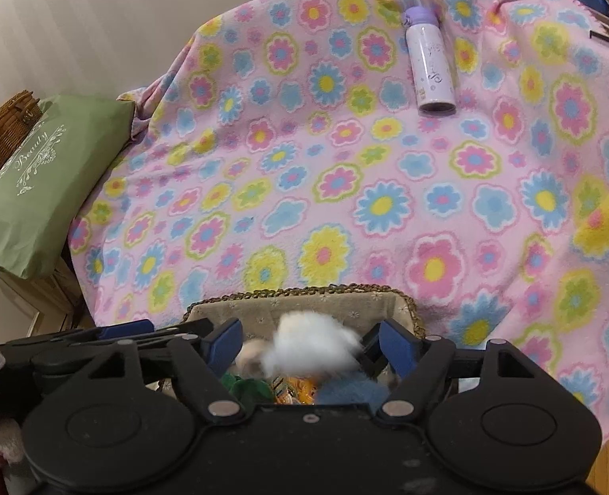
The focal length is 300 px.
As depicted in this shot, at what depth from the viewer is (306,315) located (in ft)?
0.80

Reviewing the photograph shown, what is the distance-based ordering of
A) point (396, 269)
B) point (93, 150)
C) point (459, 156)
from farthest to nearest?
point (93, 150)
point (459, 156)
point (396, 269)

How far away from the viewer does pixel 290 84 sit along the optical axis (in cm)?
47.0

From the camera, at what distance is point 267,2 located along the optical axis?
1.295 feet

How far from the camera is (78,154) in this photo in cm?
45.4

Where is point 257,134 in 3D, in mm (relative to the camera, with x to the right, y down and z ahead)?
(-87, -210, 519)

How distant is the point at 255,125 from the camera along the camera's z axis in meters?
0.52

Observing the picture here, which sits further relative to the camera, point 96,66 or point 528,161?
point 96,66

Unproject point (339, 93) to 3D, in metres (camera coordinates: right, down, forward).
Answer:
(0.058, -0.265, 0.459)

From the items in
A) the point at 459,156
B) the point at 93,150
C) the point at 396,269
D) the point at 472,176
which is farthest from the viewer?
the point at 93,150

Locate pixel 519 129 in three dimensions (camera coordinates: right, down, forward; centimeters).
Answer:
(26.6, -14.9, 27.6)

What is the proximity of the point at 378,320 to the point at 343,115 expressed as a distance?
364 millimetres

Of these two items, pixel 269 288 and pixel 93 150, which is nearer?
pixel 269 288

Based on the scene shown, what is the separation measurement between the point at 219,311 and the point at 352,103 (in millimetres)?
391

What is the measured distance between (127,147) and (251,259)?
522 millimetres

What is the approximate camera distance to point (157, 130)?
0.58 m

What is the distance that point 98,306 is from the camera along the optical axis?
406 millimetres

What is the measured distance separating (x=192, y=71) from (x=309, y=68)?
0.760ft

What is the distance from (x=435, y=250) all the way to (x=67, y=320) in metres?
1.96

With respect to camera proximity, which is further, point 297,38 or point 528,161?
point 297,38

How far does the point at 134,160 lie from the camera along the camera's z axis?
21.77 inches

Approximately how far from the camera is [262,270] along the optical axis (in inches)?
12.37

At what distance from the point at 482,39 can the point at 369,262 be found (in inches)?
15.20
